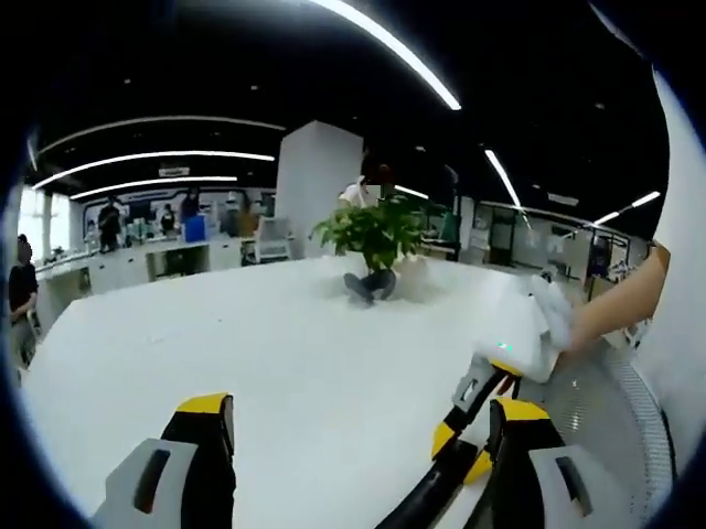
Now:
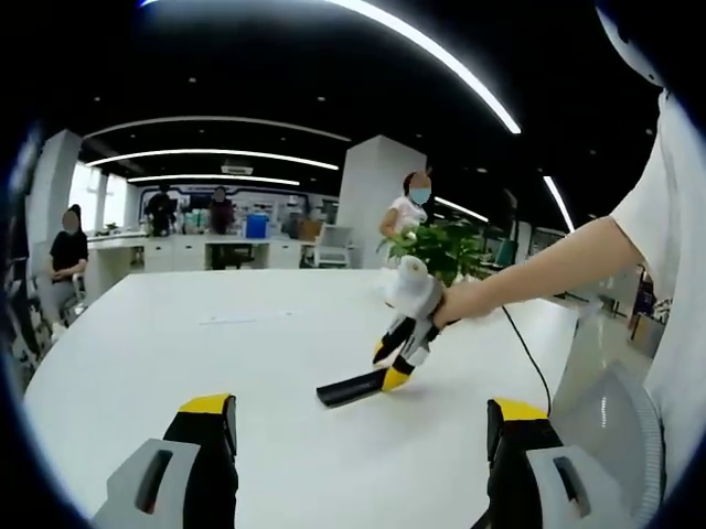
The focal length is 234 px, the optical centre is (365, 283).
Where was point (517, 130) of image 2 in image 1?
[457, 106]
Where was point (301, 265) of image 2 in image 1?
[243, 262]
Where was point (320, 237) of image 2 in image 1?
[259, 231]
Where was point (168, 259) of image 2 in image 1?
[112, 277]
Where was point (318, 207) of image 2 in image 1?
[257, 201]
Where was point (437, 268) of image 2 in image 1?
[374, 249]
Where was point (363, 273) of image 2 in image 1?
[306, 264]
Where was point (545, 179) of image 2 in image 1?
[487, 153]
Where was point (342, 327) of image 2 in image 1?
[277, 326]
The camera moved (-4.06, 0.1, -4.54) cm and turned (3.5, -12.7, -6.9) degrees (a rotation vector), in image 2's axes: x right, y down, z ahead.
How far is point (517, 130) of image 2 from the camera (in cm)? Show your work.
Match in image 1: (457, 106)
Lens distortion: too large to triangulate
Depth by eye ≈ 172.1 cm
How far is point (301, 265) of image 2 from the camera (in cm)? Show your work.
Match in image 1: (243, 262)
Lens distortion: too large to triangulate
Depth by eye ≈ 283.8 cm
